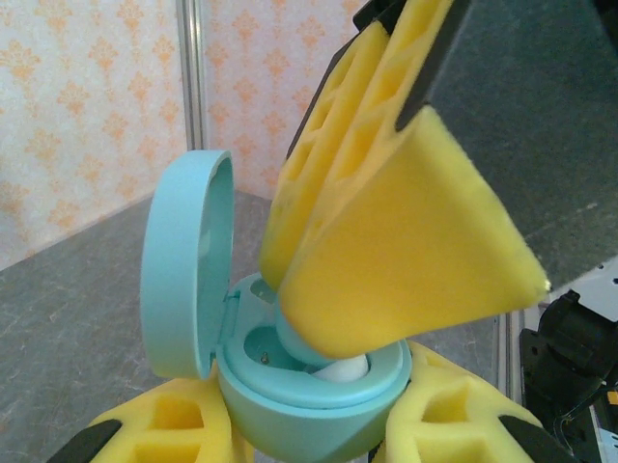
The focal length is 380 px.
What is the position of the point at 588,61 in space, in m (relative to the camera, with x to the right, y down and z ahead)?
(0.038, -0.023, 0.050)

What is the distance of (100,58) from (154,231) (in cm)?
74.3

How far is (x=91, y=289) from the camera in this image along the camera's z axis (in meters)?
0.56

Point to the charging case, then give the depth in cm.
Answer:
[319, 411], 6.2 cm

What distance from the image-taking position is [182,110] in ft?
2.84

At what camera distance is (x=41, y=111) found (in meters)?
0.59

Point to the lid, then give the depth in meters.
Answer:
(183, 270), 0.055 meters

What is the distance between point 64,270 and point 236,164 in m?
0.45

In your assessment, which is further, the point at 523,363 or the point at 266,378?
the point at 523,363

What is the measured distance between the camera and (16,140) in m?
0.57

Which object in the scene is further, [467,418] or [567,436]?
[567,436]

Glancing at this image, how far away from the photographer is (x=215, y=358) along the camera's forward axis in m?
0.07

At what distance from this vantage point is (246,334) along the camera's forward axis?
7.6 centimetres

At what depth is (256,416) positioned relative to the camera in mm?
64

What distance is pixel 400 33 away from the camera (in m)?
0.07

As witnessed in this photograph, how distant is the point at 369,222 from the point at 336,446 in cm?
4.0

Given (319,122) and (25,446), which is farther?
(25,446)

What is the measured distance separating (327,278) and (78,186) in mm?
746

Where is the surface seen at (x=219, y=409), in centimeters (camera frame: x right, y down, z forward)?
(-1.5, 3.1, 6.7)
